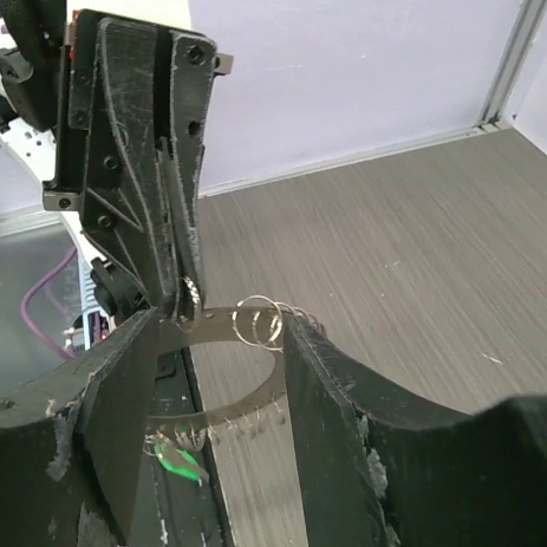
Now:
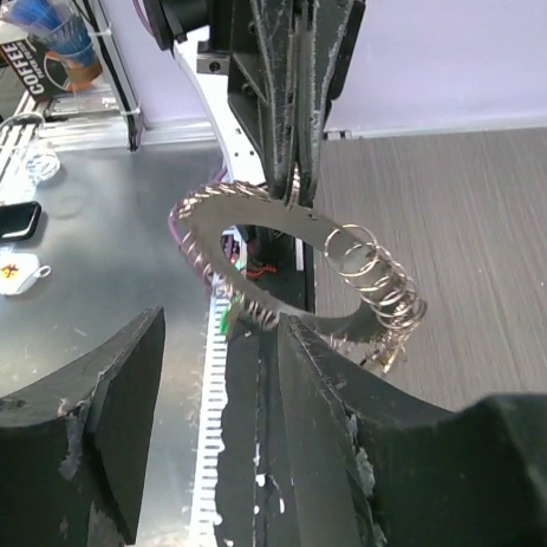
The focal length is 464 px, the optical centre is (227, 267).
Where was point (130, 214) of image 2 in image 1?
out of view
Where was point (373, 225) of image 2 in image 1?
[231, 273]
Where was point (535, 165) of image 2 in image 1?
[354, 196]
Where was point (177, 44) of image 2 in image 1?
[1, 134]
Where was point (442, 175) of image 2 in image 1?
[282, 217]
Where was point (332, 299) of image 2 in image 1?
[208, 352]
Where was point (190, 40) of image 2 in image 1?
[14, 131]
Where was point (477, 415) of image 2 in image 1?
on the gripper
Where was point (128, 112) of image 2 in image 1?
out of view
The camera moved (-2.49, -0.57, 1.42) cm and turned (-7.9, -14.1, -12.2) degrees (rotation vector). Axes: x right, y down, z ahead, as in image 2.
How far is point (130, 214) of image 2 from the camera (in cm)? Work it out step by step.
Match in image 1: out of view, so can't triangulate
Depth by eye ~ 74.9 cm
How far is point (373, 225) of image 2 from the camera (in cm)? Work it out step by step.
Match in image 1: (231, 273)
Lens distortion: small
Corrected for the turn = (231, 273) rotated by (7.9, 14.1, 12.2) degrees = (353, 221)
Shift in x = 353 - 373 = -20 px
Pixels from centre = 353 - 227 = 126 px
Depth = (focal length * move right - pixels from centre * move ahead) / shift = (464 * (-2.49) - 126 * 1.42) / (-20) = (-1155.36 - 178.92) / (-20) = -1334.28 / (-20) = 66.7 cm
